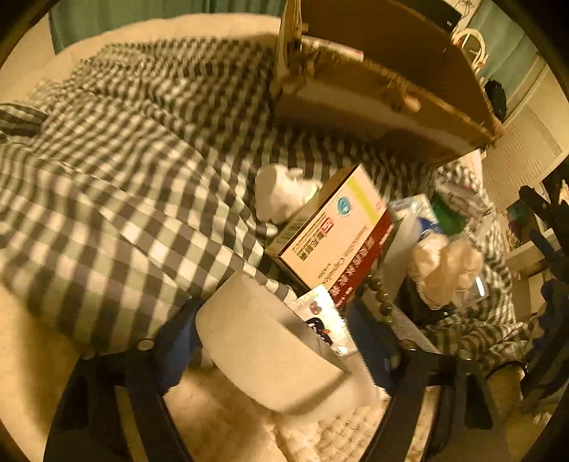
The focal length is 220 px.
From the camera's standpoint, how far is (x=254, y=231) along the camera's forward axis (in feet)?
0.586

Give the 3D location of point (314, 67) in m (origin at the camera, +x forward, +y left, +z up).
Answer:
(0.115, -0.027, 0.123)

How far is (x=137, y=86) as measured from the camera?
0.192 meters

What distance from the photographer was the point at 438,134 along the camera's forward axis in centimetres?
15.8

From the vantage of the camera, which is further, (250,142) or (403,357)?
(250,142)

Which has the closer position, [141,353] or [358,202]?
[141,353]

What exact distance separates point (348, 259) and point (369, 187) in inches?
2.36

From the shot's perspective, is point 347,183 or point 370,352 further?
point 347,183

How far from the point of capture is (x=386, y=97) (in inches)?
5.05

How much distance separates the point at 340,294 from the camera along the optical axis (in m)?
0.146

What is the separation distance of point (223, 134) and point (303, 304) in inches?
7.29

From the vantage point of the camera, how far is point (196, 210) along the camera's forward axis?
0.157 metres

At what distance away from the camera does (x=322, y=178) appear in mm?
215

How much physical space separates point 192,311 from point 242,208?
111 millimetres

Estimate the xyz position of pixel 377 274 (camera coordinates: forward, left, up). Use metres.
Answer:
(0.161, -0.080, -0.024)

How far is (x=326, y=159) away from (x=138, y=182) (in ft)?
0.615

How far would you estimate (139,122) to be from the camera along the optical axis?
0.185 metres

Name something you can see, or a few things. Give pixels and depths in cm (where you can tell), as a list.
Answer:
- box (373, 89): 12.3 cm
- white paper roll (263, 348)
- small printed packet (320, 320)
